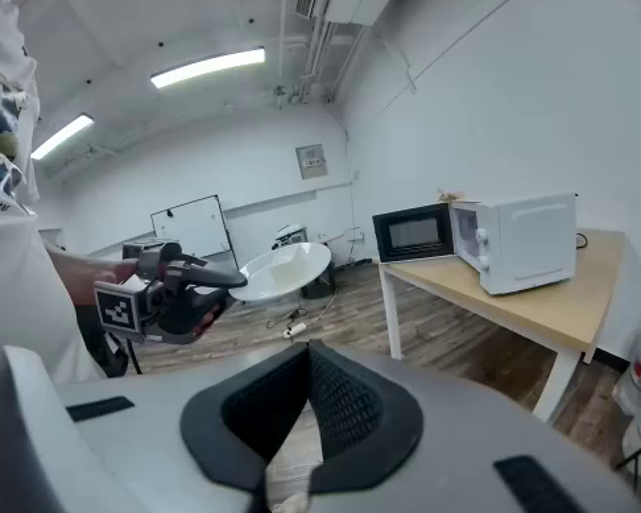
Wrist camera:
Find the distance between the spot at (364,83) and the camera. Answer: about 206.8 centimetres
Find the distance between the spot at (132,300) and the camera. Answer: about 16.7 centimetres
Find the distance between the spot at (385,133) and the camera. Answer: about 207.7 centimetres
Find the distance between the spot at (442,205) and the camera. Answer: about 77.3 centimetres
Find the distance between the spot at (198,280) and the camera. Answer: about 23.5 centimetres
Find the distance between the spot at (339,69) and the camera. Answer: about 223.8 centimetres
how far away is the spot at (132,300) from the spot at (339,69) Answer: about 351.5 centimetres
